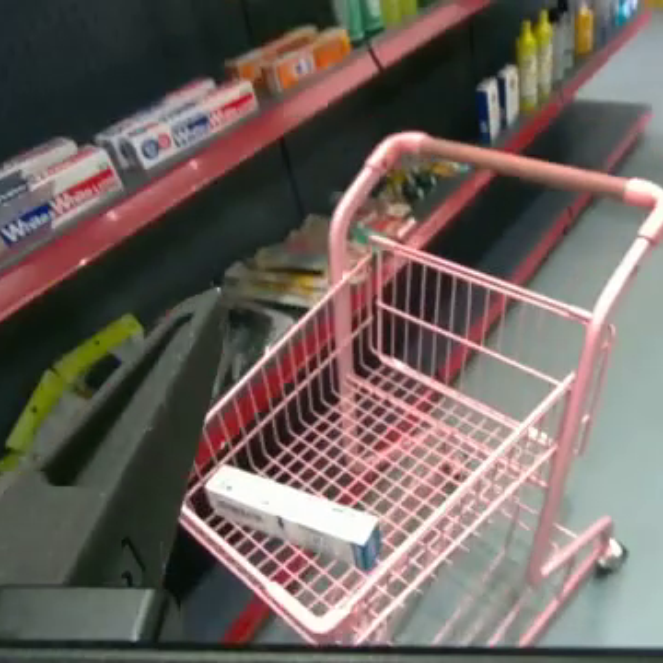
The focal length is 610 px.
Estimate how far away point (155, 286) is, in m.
1.205
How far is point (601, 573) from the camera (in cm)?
123.3
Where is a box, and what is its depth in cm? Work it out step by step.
Position in the image: (295, 516)
Edge pixels: (285, 540), (302, 493)
Apparent size = √((302 − 285)² + (540 − 493)²) = 50 px
Physical size ≈ 5.7 cm
Depth = focal length × physical size ÷ apparent size = 610 × 5.7 ÷ 50 = 69.5 cm
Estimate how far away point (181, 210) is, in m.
1.194
